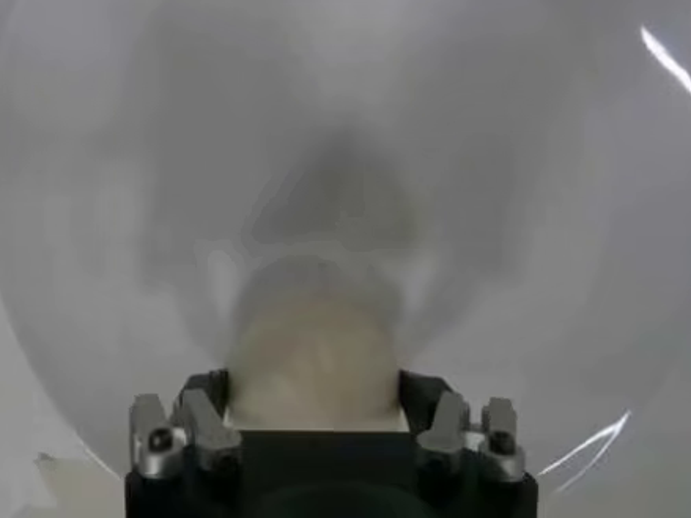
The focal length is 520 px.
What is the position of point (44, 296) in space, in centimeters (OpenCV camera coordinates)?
(-12.6, 1.6, 20.6)

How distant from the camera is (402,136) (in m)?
0.24

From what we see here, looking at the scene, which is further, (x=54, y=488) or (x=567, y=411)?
(x=567, y=411)

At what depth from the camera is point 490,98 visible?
0.805 ft

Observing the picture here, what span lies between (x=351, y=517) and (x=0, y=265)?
0.557 feet

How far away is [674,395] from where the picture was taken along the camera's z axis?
278 mm

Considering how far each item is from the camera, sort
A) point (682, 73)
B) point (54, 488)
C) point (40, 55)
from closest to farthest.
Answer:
point (40, 55), point (54, 488), point (682, 73)

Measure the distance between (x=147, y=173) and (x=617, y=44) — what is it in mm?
217

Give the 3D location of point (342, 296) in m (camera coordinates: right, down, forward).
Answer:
(-0.002, 0.017, 0.241)

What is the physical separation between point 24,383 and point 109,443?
0.155 ft

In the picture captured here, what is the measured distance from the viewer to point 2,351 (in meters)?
0.22

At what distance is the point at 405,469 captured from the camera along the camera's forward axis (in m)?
0.15

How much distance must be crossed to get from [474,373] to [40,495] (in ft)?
0.69

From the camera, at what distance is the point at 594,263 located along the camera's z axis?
0.26 m

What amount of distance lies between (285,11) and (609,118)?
6.14 inches

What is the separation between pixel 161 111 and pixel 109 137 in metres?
0.02

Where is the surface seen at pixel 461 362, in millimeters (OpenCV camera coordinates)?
(55, 49, 255)

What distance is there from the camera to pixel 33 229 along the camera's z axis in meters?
0.20

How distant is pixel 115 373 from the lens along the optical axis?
0.721 ft

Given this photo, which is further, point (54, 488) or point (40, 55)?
point (54, 488)

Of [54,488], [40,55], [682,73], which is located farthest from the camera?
[682,73]

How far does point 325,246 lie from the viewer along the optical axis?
23.9cm

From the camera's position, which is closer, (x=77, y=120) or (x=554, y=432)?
(x=77, y=120)
